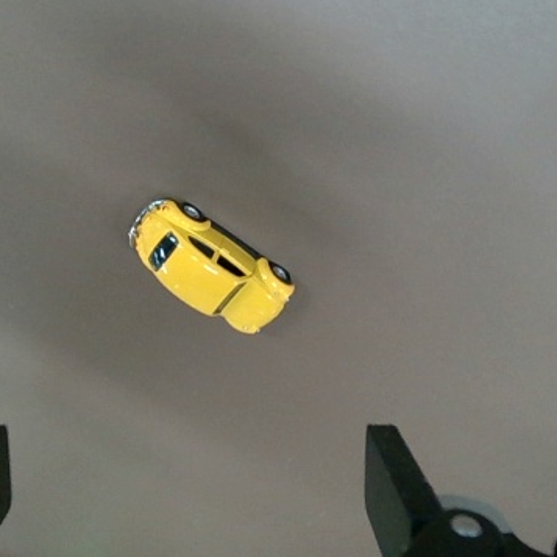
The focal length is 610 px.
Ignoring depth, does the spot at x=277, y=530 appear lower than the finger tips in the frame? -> yes
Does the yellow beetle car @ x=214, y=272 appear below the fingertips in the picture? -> no
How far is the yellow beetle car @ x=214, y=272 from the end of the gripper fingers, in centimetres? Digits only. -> 19.8
